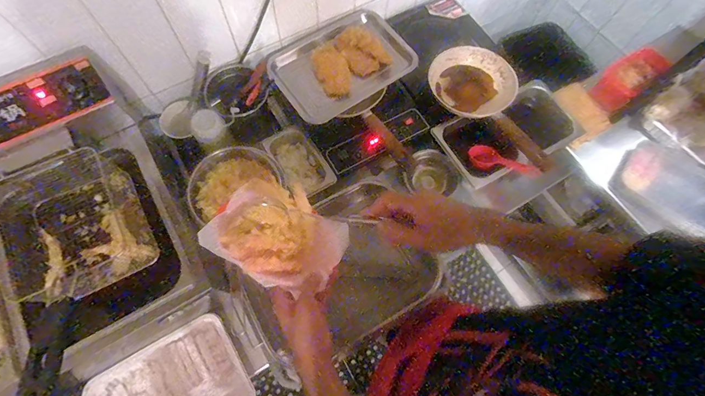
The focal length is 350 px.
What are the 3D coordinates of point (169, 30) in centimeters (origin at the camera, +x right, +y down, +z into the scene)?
(-34.6, -31.7, 65.8)

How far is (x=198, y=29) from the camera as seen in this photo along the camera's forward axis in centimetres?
68.9

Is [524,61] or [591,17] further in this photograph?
[524,61]

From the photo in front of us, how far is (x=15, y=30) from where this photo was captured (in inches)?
20.76

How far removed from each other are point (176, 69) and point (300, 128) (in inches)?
11.10

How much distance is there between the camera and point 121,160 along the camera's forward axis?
0.630 m

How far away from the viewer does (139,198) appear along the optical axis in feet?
2.096

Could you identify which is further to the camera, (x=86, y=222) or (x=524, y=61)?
(x=524, y=61)

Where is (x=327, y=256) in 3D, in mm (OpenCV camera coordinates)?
(-41, 94, 566)

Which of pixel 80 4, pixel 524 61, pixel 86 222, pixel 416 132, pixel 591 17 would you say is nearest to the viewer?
pixel 80 4

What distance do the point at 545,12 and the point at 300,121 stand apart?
120.7 cm

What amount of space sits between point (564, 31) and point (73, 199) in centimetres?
166.9

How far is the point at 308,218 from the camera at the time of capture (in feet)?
1.884

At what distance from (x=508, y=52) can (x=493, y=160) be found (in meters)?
0.949

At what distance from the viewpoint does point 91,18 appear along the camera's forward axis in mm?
570

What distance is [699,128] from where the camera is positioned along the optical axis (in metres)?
0.850

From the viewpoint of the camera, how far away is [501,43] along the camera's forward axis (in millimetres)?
1457

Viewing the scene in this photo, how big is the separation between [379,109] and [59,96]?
1.964 ft

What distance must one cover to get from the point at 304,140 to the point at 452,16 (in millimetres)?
546

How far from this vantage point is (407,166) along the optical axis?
0.809 meters

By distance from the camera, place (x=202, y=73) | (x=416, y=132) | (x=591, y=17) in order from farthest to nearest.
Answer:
(x=591, y=17) > (x=416, y=132) > (x=202, y=73)

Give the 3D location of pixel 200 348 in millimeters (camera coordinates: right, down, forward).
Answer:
(-290, 289, 667)

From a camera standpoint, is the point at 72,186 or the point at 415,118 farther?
the point at 415,118
